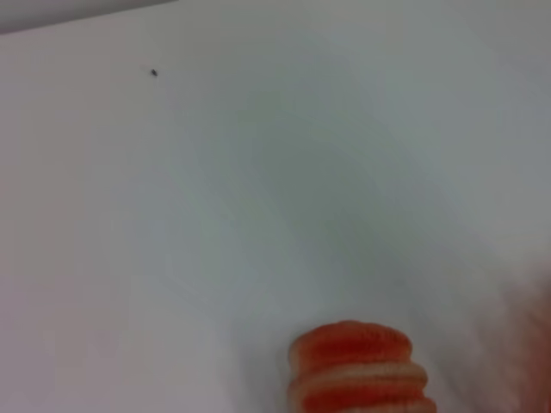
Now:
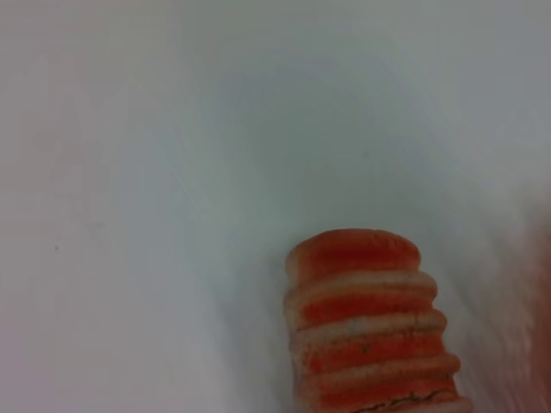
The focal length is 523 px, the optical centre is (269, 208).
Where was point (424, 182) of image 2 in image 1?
[415, 268]
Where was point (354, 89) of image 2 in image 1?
[347, 185]
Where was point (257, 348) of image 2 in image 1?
out of view
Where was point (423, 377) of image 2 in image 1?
out of view
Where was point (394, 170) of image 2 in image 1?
[387, 258]
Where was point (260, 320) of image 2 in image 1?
[266, 409]
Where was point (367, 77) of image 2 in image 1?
[359, 173]
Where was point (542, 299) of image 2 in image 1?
[534, 377]
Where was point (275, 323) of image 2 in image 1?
[280, 412]
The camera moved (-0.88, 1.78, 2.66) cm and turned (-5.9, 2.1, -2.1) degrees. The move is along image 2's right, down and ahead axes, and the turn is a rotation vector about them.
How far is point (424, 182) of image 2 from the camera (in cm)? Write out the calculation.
Same point in image 1: (415, 268)
Lens distortion: small
With the camera's turn undone = (415, 268) rotated by (5.9, -2.1, 2.1) degrees = (392, 218)
Disparity in y = 218 - 182 = 36 px
Pixels from centre = 218 - 208 = 10 px
Depth = (focal length × move down - pixels from centre × move ahead) / disparity = (523 × 1.78 - 10 × 2.66) / 36 = (930.94 - 26.6) / 36 = 904.34 / 36 = 25.1 cm
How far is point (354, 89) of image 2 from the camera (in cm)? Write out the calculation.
Same point in image 1: (347, 185)
Lens distortion: small
With the camera's turn undone = (347, 185) rotated by (5.9, -2.1, 2.1) degrees = (330, 133)
Disparity in y = 133 - 89 = 44 px
Pixels from centre = 133 - 208 = -75 px
Depth = (focal length × move down - pixels from centre × move ahead) / disparity = (523 × 1.78 - (-75) × 2.66) / 44 = (930.94 - (-199.5)) / 44 = 1130.44 / 44 = 25.7 cm
